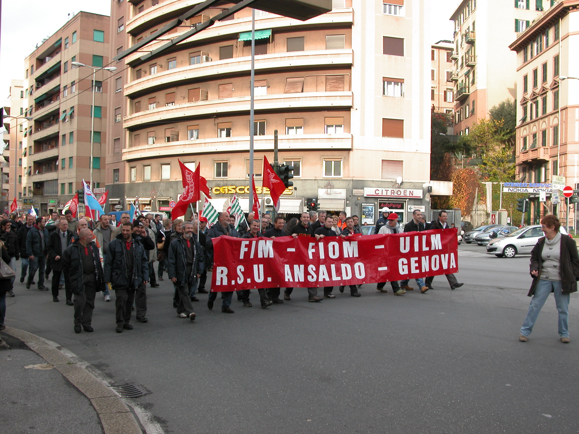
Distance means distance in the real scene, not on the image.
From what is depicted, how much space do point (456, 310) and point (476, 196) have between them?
37.3 metres

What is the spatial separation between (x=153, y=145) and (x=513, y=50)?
133 ft

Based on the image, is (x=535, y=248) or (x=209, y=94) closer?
(x=535, y=248)

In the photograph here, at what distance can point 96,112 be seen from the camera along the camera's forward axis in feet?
171

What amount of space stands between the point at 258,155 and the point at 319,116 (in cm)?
507

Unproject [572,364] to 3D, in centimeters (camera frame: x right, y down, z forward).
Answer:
(316, 164, 550)

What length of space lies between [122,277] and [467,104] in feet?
195

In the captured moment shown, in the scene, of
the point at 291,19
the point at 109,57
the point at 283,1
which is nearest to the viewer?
the point at 283,1

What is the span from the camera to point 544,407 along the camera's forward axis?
4230 millimetres

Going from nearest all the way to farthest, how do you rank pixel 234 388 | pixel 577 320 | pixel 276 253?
pixel 234 388 → pixel 577 320 → pixel 276 253

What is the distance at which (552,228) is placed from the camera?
6.57 meters

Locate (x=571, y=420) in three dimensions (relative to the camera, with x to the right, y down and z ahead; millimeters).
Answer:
(2270, 1643, 3975)

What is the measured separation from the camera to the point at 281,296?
10.6 metres

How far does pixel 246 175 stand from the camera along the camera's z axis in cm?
3547

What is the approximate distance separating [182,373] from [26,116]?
72.6 metres

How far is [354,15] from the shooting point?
33281 millimetres

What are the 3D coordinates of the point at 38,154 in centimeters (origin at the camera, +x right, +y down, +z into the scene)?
(-3166, -783, 6219)

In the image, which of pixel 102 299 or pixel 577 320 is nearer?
pixel 577 320

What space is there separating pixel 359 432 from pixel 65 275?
6.01 meters

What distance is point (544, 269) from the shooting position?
6590mm

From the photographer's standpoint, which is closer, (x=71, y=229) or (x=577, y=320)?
(x=577, y=320)

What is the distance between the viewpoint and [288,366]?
545 centimetres

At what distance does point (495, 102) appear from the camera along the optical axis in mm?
56344
